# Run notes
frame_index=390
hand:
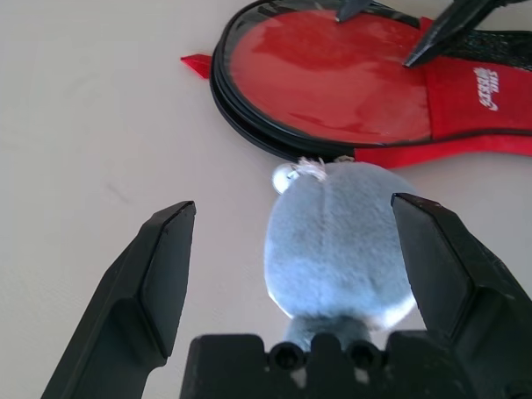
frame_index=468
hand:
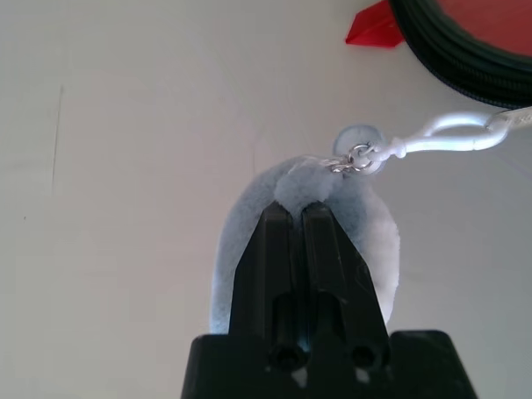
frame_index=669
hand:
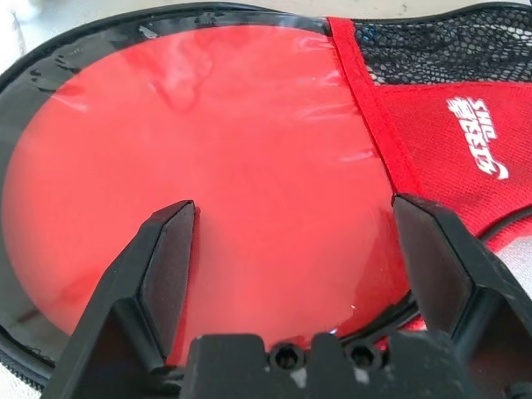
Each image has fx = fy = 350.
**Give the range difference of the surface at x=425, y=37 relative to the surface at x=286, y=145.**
That's about 1.1 inches.

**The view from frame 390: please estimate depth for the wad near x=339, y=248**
Estimated at 5.6 inches.

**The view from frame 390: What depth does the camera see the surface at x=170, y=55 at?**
About 10.8 inches.

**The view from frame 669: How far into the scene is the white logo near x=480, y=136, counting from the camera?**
That's 5.5 inches.

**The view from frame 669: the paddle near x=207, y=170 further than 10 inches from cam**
No.

